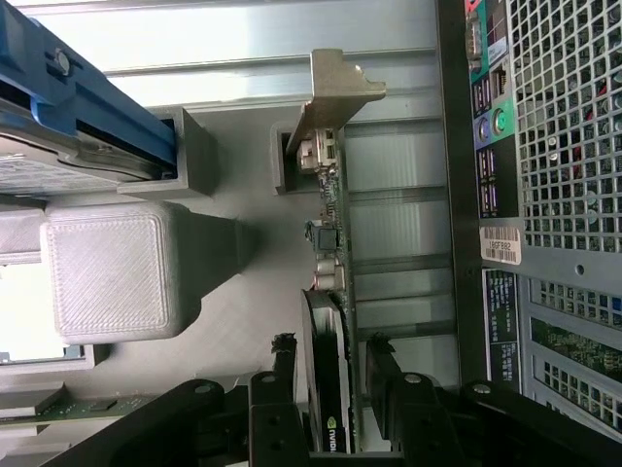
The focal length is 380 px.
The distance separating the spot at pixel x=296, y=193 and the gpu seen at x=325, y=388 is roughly 0.110 m.
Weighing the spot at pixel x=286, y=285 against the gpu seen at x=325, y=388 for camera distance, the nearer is the gpu seen at x=325, y=388.
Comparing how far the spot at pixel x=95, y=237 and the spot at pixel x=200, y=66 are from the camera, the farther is the spot at pixel x=200, y=66.
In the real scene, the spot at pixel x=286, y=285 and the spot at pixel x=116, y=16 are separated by 0.183 m, point to point.
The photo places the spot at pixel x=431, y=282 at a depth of 0.224 m.
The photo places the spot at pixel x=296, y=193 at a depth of 0.215 m.
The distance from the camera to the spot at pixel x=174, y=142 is 0.174 m.
